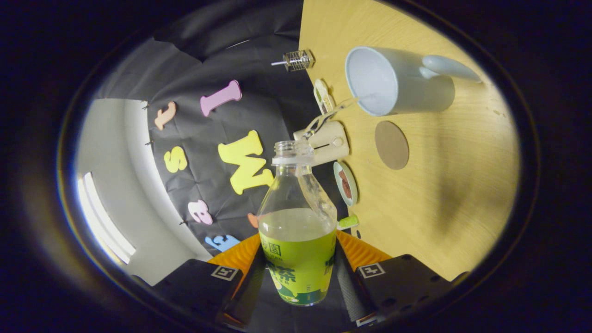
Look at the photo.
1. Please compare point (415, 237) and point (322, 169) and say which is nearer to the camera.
point (415, 237)
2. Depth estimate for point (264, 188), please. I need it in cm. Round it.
84
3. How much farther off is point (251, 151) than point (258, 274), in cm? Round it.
70
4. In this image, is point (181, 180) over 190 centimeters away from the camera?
No.
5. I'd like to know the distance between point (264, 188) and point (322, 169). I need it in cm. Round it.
35
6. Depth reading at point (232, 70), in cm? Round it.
62
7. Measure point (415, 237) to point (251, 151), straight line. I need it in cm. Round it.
82
